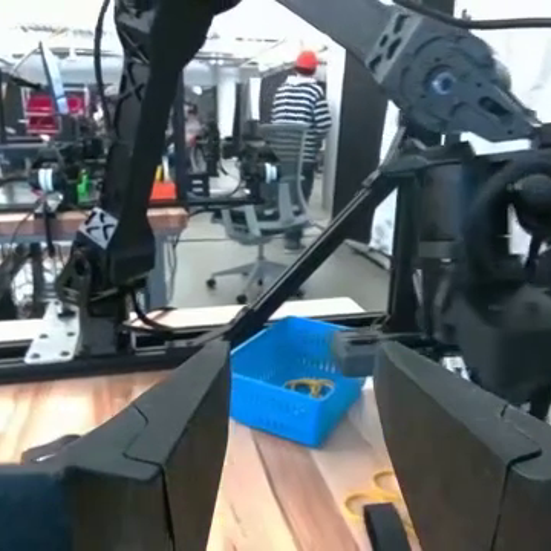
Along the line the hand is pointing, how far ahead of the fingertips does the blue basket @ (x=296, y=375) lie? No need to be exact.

Around 38 centimeters to go.

